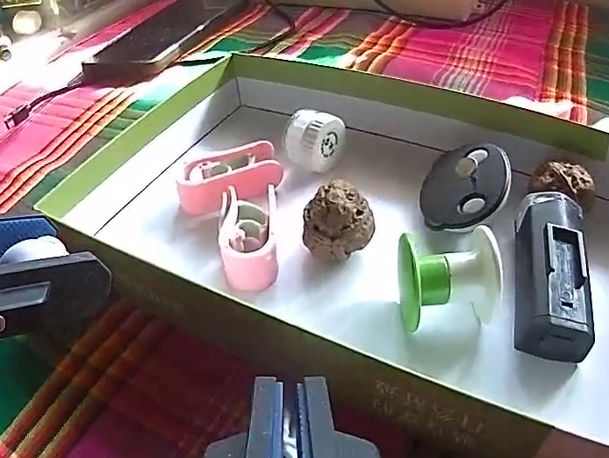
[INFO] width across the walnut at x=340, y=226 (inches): 1.1
